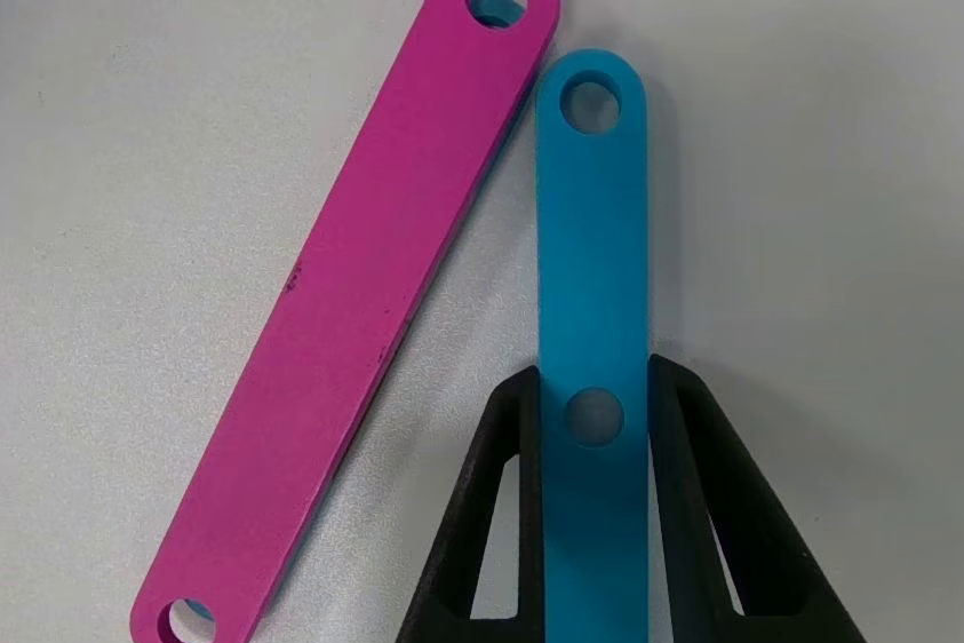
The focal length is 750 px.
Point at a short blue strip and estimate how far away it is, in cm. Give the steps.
Position in the image: (594, 378)
Edge pixels: (541, 399), (646, 397)
Apparent size = √((646 - 541)² + (399 - 397)²) = 105 px
Actual size ≈ 1.7 cm
Distance = focal length × actual size / apparent size = 750 × 1.7 / 105 = 12.1 cm
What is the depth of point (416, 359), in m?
0.127
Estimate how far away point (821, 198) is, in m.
0.126
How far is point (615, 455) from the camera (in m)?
0.121
